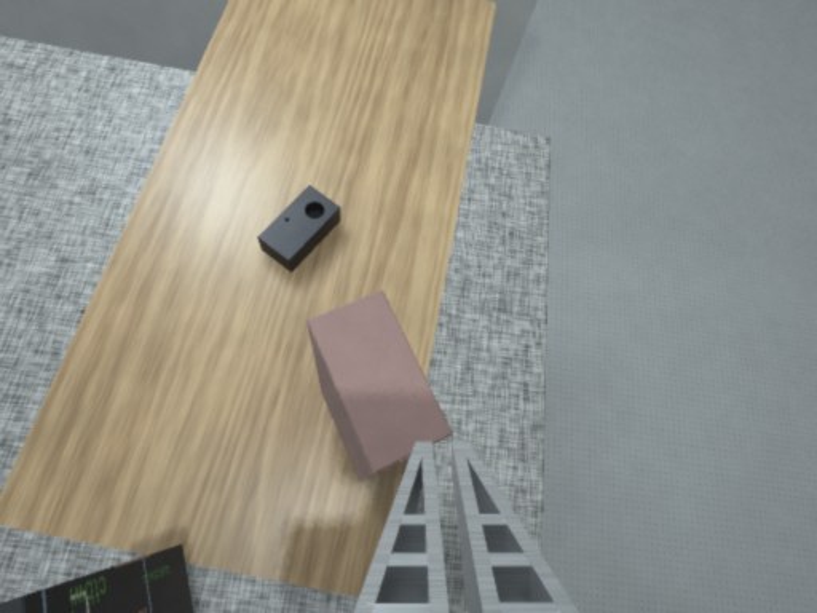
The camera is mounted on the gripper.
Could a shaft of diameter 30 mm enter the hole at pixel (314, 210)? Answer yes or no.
no
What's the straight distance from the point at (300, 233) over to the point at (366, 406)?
roughly 257 mm
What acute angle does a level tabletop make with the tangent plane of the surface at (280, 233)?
roughly 0 degrees
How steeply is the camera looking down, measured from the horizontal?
roughly 69 degrees
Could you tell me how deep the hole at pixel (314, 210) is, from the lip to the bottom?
roughly 17 mm
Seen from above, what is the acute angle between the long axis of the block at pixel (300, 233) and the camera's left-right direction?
roughly 54 degrees
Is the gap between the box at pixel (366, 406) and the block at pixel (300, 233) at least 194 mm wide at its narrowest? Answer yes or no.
no
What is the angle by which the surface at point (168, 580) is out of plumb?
roughly 0 degrees
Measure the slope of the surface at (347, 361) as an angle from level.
roughly 0 degrees
